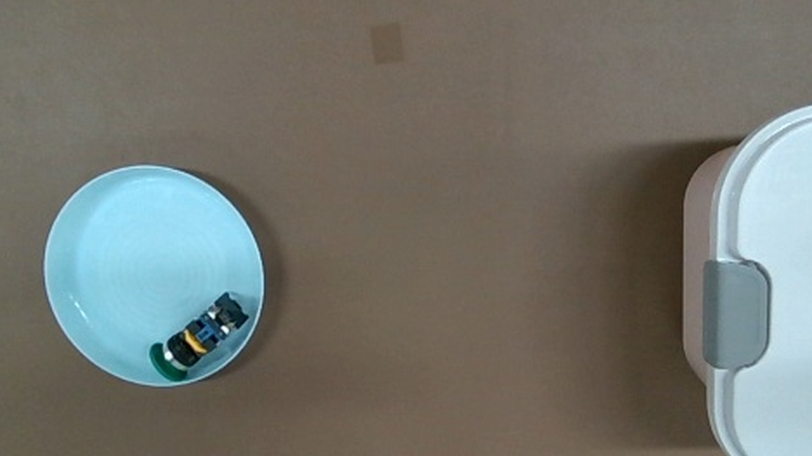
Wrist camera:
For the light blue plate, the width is 18.2 cm.
